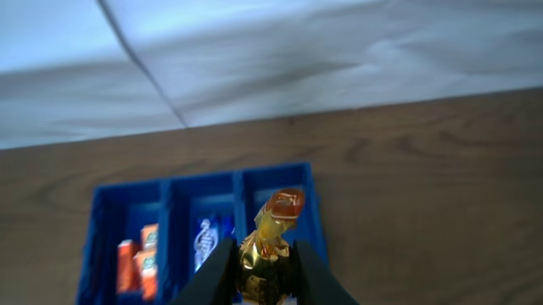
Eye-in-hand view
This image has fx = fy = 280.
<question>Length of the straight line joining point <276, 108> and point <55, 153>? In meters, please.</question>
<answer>0.41 metres.</answer>
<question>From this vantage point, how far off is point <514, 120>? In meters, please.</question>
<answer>0.47 metres.</answer>
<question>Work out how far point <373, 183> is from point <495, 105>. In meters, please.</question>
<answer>0.27 metres.</answer>
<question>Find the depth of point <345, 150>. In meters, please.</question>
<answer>0.47 metres.</answer>
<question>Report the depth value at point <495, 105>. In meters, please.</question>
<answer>0.49 metres.</answer>
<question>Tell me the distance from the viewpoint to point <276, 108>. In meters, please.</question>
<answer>0.47 metres.</answer>
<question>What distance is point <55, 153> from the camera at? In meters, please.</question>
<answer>0.50 metres.</answer>
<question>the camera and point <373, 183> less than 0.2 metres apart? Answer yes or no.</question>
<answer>No.</answer>
